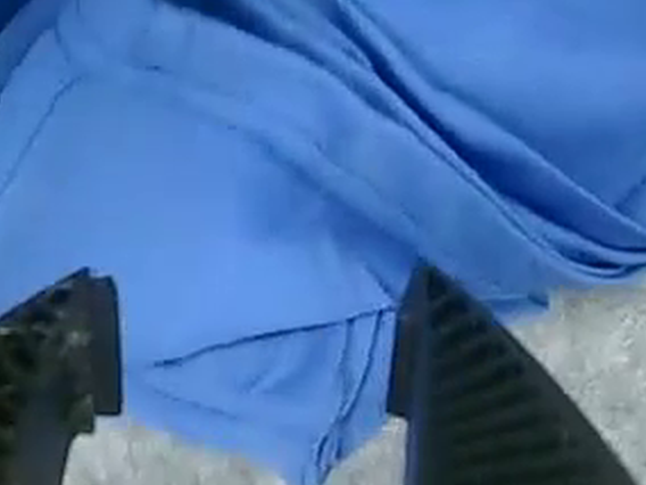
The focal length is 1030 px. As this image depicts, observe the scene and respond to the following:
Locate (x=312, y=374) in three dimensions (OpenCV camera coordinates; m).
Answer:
(-0.002, 0.026, 0.206)

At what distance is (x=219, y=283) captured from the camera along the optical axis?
0.194 m

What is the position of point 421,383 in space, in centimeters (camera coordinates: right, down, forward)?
(1.0, 1.5, 11.2)

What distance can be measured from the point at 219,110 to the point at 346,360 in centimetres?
5.6

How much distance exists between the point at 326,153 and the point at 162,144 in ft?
0.099

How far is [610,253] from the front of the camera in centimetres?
20.4

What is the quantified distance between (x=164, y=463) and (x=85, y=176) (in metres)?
0.069

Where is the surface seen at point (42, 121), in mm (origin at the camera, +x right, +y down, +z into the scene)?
(-52, -22, 185)

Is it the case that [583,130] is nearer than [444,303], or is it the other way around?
[444,303]

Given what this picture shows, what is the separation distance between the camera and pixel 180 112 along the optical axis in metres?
0.187

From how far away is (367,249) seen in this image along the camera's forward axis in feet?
0.649

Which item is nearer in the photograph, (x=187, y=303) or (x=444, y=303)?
(x=444, y=303)

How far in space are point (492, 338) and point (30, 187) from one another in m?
0.099

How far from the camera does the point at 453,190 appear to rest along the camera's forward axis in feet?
0.629

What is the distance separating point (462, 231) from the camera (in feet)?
0.642

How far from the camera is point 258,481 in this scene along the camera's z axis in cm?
22.7

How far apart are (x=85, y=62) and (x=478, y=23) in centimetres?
7.1

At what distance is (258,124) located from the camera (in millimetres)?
188

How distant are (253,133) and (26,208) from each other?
0.044 m

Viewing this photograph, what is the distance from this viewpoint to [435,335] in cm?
12.0

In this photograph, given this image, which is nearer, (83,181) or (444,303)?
(444,303)
